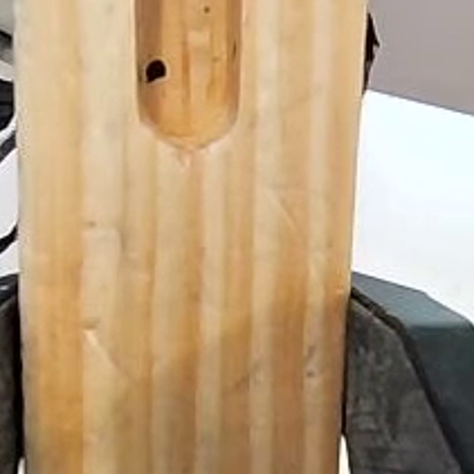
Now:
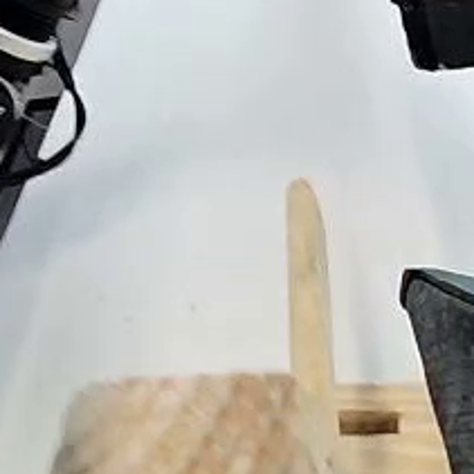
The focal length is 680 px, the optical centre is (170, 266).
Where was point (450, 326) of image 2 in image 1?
on the gripper
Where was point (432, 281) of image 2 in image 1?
on the gripper
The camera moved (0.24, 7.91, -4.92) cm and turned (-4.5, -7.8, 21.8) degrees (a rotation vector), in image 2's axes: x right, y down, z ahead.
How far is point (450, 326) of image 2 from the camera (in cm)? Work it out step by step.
Same point in image 1: it moves with the camera, so can't triangulate
Depth by eye: about 8.9 cm
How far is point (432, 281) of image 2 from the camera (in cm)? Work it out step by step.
Same point in image 1: it moves with the camera, so can't triangulate
Depth by eye: about 9.6 cm
